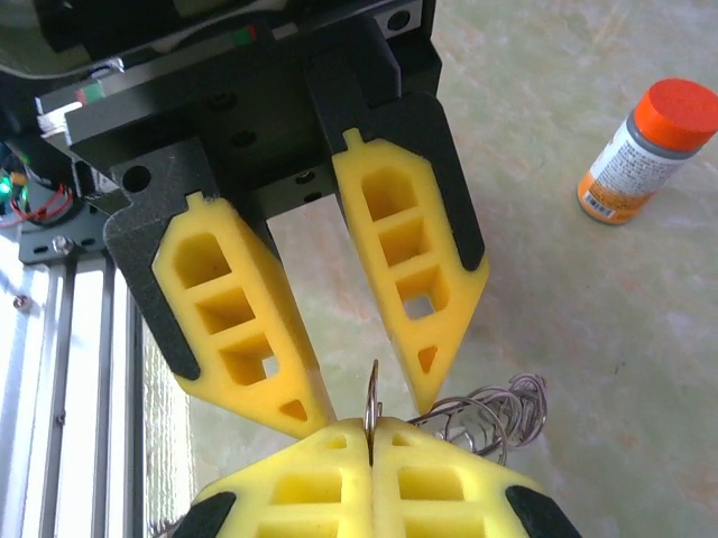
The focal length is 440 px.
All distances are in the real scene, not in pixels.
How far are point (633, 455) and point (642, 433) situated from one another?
0.057 ft

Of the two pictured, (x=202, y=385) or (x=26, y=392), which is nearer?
(x=202, y=385)

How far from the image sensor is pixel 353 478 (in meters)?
0.07

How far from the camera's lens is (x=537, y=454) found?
0.29 meters

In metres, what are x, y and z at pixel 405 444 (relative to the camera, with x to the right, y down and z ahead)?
(0.008, 0.032, 0.080)

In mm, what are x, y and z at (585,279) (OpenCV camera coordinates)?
(178, 8, 348)

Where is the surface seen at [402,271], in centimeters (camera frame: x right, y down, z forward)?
(0.9, 0.0, 9.6)

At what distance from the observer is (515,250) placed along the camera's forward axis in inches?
14.11

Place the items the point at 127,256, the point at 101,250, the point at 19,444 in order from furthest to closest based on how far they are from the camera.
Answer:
the point at 101,250 > the point at 19,444 > the point at 127,256

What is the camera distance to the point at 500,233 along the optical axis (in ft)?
1.20

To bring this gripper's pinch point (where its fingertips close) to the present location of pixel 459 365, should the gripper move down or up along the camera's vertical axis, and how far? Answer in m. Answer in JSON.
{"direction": "down", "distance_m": 0.032}

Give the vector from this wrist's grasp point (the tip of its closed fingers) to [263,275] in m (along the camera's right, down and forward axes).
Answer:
(-0.024, -0.035, 0.005)

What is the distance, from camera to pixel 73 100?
3.92 inches

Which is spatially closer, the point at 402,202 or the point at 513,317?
the point at 402,202

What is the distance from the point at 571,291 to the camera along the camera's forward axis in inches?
13.48

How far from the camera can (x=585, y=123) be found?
428 millimetres

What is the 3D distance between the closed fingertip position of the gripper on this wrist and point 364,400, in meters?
0.21

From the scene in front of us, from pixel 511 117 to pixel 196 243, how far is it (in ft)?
1.34

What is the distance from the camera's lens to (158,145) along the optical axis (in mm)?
99

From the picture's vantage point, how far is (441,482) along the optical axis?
0.236 feet

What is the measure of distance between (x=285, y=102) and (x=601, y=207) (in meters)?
0.34

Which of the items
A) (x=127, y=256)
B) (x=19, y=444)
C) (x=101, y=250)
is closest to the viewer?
(x=127, y=256)

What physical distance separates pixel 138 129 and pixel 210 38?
2.5 centimetres

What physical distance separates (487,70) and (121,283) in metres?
0.41

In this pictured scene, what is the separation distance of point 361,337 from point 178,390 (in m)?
0.13

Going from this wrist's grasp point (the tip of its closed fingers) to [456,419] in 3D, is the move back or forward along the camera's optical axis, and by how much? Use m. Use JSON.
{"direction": "forward", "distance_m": 0.195}

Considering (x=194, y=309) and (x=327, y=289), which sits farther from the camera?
(x=327, y=289)
